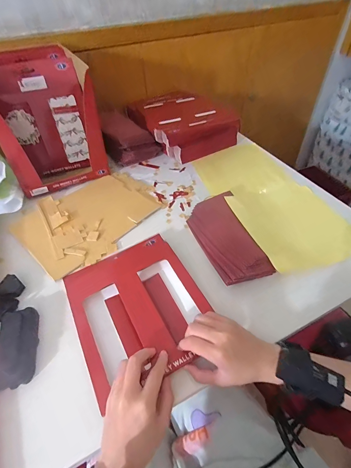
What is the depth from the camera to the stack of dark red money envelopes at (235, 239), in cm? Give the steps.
Opposite edges: (204, 200), (250, 280)
Real size across the view ≈ 17.7 cm
Size in the image = √((250 − 204)² + (280 − 200)²) = 92 px
Focal length ≈ 260 px
Depth = focal length × real size / size in the image = 260 × 17.7 / 92 = 50.0 cm
